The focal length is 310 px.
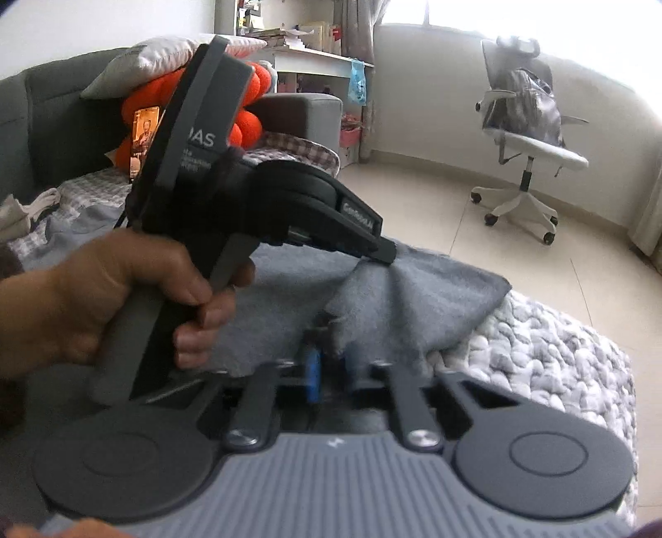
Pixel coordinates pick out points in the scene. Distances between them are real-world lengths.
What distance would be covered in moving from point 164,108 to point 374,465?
689 millimetres

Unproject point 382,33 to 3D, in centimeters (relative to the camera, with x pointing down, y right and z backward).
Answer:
(-176.7, 35.4, -170.7)

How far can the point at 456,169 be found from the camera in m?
2.01

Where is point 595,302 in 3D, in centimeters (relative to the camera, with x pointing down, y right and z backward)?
(10.8, 107.5, -92.3)

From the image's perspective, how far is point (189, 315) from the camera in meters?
0.14

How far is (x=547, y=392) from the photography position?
6.07 inches

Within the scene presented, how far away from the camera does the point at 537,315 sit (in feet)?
0.71

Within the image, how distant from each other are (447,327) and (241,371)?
12.7 centimetres

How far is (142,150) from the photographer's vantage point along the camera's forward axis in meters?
0.50

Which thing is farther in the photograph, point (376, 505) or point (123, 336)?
point (123, 336)

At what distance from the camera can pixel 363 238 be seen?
17.4 centimetres

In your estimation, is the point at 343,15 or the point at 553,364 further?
the point at 343,15

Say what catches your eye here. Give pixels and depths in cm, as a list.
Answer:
- knitted grey-and-white blanket (550,352): 18.4 cm

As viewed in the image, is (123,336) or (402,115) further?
(402,115)

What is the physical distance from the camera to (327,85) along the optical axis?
179.2cm

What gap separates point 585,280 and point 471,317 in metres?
1.36

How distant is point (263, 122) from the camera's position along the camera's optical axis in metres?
0.75

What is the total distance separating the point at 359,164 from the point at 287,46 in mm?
1163
